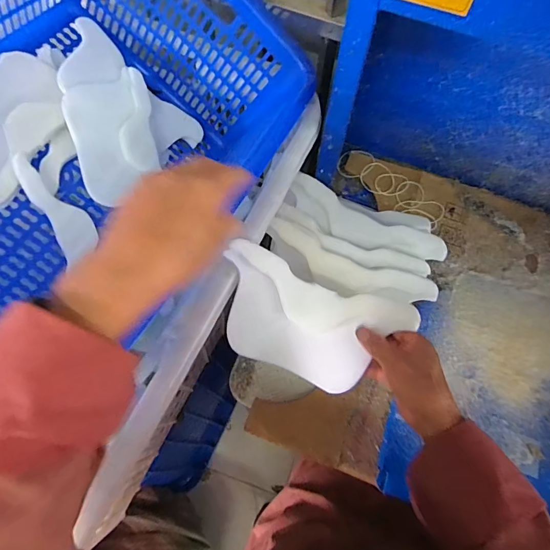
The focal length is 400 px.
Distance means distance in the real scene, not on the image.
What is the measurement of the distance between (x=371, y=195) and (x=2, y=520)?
0.607 metres

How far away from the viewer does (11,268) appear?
1.795 ft

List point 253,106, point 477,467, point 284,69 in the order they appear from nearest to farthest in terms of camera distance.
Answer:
point 477,467
point 284,69
point 253,106

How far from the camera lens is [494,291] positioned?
0.598 meters

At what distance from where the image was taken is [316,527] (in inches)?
21.52

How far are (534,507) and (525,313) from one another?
318 mm

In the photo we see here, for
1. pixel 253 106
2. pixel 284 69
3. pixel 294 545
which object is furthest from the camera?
pixel 253 106

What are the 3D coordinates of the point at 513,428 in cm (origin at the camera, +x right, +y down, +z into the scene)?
(31.4, 20.2, 52.5)

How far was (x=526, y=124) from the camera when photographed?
1.793 feet

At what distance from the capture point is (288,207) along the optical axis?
59.6 cm

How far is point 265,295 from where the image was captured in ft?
1.583

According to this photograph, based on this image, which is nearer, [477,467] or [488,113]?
[477,467]

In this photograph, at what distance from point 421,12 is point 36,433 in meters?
0.453

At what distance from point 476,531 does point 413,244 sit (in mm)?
342

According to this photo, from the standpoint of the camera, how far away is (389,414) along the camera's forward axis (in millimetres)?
527

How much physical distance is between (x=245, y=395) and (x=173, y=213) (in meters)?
0.349

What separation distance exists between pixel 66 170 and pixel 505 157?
65.9 centimetres

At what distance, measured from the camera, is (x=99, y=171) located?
594 millimetres

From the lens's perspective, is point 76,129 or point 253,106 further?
point 253,106

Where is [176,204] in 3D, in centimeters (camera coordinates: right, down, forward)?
(-6.6, -4.7, 26.9)

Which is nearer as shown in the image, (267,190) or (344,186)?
(267,190)

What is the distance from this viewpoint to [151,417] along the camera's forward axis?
0.431 metres

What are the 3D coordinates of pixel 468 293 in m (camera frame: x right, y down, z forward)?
(0.286, 0.027, 0.591)
